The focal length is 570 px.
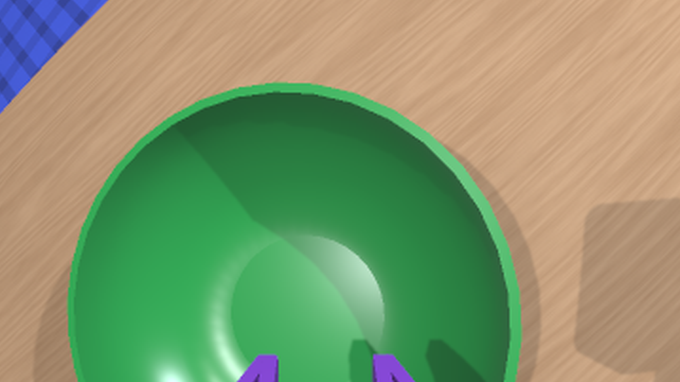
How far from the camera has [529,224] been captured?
0.19 m

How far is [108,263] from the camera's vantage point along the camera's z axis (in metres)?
0.19

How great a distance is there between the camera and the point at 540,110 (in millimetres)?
189

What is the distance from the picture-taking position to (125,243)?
0.625 ft

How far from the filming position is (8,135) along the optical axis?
9.71 inches

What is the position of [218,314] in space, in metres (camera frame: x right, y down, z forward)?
(-0.044, 0.046, 0.204)

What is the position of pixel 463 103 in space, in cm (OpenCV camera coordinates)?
(4.3, -3.0, 19.6)

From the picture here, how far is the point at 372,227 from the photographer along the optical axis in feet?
0.64

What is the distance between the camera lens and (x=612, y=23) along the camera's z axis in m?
0.19

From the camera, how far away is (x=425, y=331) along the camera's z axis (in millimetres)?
183

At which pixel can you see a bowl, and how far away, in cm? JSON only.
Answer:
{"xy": [290, 273], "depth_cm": 19.9}
